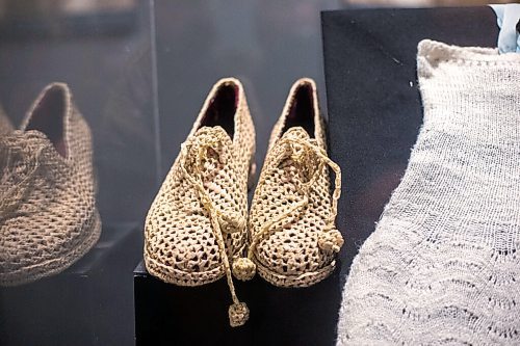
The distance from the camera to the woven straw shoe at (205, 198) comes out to 883 mm.
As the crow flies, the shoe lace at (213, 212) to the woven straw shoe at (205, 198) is 18 mm.
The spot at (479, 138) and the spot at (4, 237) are 392 mm apart.
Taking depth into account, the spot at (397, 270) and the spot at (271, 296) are 115 mm apart.
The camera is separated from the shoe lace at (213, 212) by 871 mm.
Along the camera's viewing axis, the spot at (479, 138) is 924 mm out.
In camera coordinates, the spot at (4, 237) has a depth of 867 mm.
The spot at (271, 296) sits 891 mm from the camera.
